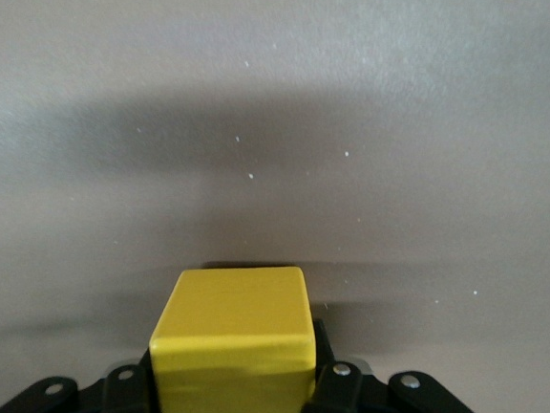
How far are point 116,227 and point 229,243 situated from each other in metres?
0.05

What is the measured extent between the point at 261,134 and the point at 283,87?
0.02m

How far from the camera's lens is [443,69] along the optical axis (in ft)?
0.45

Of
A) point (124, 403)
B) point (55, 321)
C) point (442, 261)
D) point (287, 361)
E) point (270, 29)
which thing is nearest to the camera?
point (124, 403)

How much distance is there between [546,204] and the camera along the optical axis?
0.15m

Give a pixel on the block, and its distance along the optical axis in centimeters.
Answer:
(232, 340), 11.5 centimeters

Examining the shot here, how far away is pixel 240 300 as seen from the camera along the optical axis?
0.14 metres

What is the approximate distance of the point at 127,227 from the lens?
16.2cm

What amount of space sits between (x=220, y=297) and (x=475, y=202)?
0.355ft

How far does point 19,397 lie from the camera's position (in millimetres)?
102

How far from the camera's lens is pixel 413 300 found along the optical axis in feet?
0.54

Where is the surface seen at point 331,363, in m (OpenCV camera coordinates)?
(0.018, 0.051, 0.120)

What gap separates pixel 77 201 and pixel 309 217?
0.333 ft

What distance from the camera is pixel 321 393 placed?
101mm

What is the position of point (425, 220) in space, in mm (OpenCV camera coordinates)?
(62, 6, 153)

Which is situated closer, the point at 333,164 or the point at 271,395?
the point at 271,395

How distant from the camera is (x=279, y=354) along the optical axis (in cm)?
11.6

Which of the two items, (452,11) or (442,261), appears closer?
(452,11)
